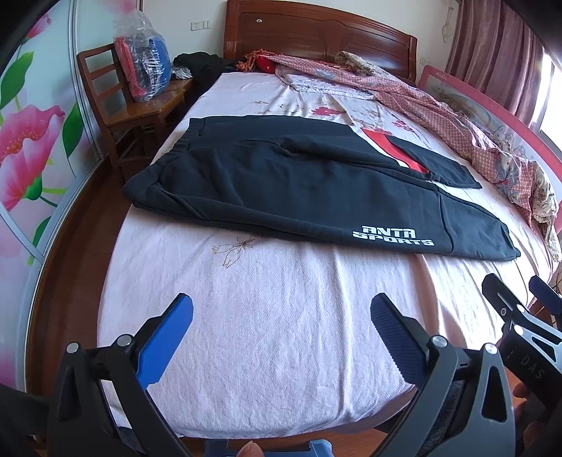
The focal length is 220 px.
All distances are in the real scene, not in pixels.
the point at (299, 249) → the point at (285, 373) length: 14.9 centimetres
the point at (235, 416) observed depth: 15.4 centimetres
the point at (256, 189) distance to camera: 31.7 centimetres
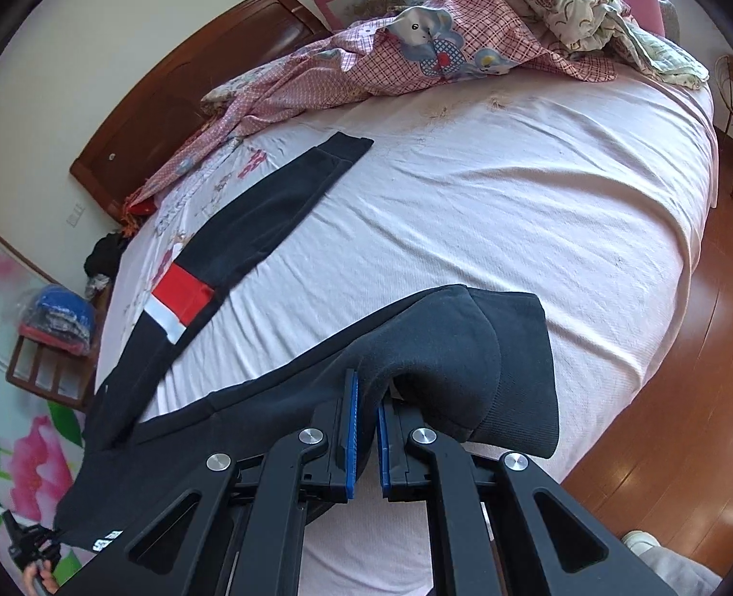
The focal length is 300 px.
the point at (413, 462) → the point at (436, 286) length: 18.3 centimetres
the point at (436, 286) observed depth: 23.9 centimetres
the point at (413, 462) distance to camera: 7.0 centimetres
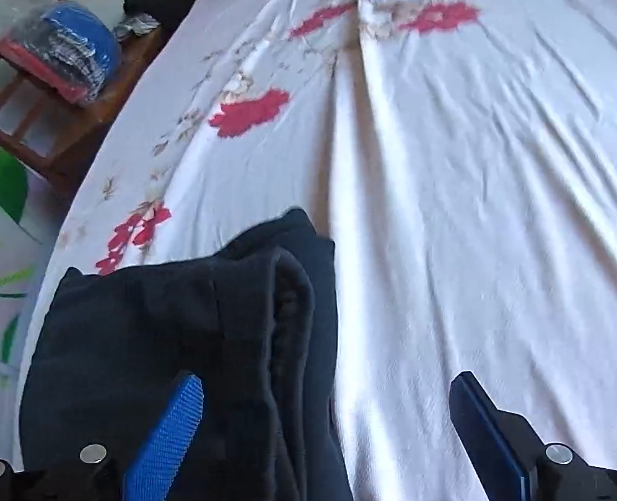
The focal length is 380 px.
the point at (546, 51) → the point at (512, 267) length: 27.1 centimetres
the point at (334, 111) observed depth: 36.6 centimetres
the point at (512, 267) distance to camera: 21.2 centimetres
